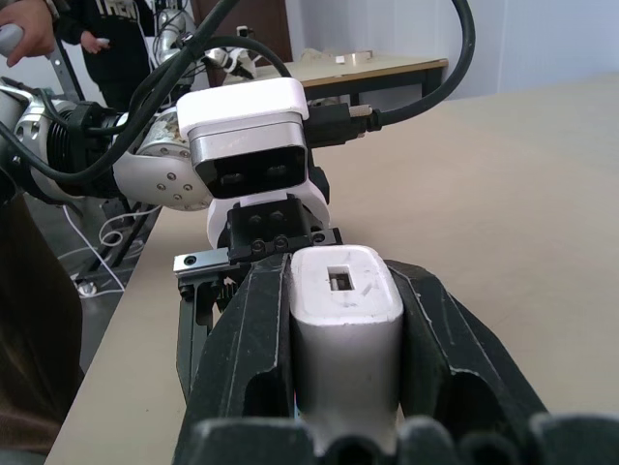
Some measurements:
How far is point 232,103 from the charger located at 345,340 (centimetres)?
9.9 cm.
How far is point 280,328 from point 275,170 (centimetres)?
10.1 cm.
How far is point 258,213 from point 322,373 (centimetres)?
11.8 cm.
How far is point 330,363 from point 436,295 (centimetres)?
2.4 cm.
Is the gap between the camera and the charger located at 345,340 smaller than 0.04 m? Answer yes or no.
No.
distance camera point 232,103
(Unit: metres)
0.135 m.
